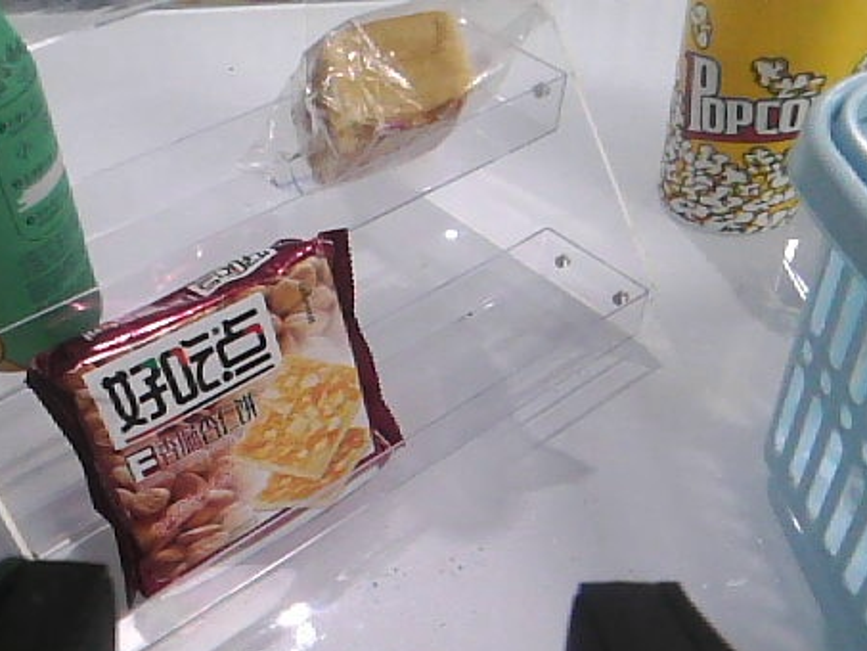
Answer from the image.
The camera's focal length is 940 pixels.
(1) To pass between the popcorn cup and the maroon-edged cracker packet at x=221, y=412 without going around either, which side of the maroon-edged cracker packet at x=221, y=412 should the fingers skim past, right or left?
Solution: right
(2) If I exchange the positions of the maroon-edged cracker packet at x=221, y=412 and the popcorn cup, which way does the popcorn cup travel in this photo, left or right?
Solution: left
